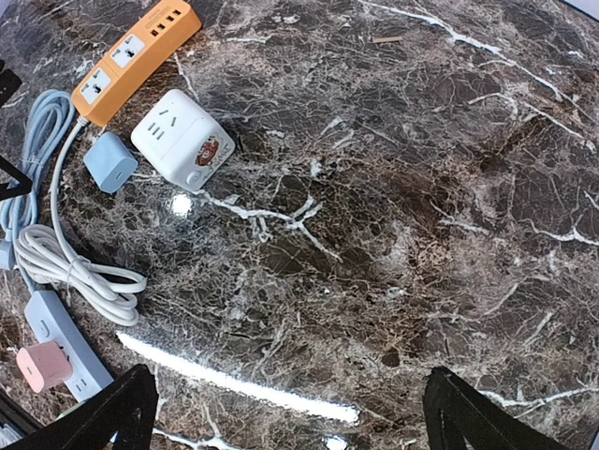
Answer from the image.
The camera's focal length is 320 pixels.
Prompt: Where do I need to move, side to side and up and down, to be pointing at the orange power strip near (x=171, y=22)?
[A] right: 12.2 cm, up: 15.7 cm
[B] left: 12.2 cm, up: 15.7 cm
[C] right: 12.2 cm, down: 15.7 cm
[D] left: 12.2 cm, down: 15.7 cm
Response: [B]

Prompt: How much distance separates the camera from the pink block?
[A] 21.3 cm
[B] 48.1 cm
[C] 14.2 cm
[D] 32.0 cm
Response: [A]

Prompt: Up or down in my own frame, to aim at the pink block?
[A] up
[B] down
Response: [B]

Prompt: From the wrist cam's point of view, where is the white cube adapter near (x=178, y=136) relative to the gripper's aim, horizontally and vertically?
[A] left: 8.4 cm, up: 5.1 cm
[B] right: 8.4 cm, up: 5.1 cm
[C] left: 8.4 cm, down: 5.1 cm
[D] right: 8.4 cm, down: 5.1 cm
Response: [A]

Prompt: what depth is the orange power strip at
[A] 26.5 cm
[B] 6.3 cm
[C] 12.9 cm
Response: [A]

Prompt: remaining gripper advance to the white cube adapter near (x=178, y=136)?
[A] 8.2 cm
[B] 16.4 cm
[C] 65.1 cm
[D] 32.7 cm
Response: [B]

